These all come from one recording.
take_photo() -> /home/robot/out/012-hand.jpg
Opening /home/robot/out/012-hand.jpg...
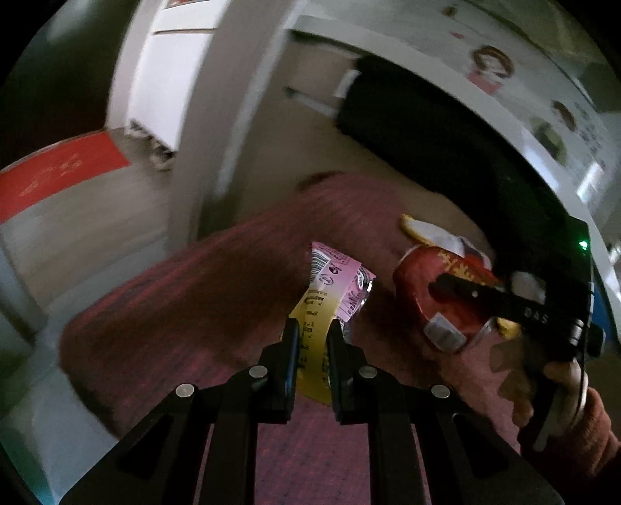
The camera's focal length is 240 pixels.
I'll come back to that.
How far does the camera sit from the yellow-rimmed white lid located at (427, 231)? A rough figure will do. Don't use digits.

Forty-two centimetres

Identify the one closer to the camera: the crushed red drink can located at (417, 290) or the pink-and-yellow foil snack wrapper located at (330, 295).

The pink-and-yellow foil snack wrapper

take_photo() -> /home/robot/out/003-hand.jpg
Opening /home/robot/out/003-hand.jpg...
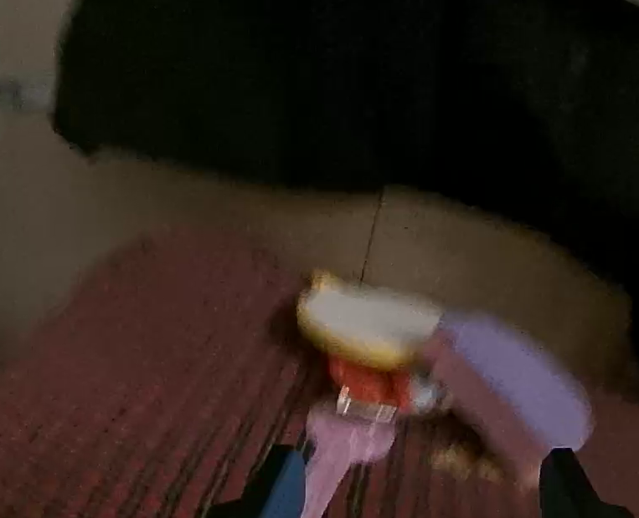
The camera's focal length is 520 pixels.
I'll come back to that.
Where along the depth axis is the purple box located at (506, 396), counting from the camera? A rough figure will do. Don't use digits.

Twenty-five centimetres

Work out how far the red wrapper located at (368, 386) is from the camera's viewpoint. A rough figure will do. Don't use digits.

Twenty-nine centimetres

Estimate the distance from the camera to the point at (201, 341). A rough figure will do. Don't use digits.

Thirty-two centimetres

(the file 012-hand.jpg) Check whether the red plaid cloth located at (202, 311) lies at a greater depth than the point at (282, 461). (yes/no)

Yes

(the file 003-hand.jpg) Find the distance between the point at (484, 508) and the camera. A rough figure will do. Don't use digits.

Twenty-three centimetres

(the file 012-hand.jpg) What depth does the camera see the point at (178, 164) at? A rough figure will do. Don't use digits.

Fifty-eight centimetres

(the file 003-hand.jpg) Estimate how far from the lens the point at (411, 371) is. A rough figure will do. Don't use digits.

Twenty-nine centimetres

